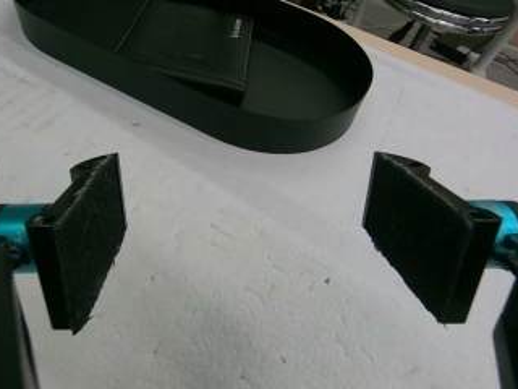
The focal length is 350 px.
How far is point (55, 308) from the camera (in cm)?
7.5
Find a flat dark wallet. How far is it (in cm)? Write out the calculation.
Pixel: (198, 44)
Edges: (132, 27), (249, 55)
Size in the image = √((249 − 132)² + (55 − 27)²) = 120 px
True size ≈ 9.2 cm
Depth = focal length × true size ÷ size in the image = 350 × 9.2 ÷ 120 = 26.8 cm
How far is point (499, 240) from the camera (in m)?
0.080
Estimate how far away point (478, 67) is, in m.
1.503
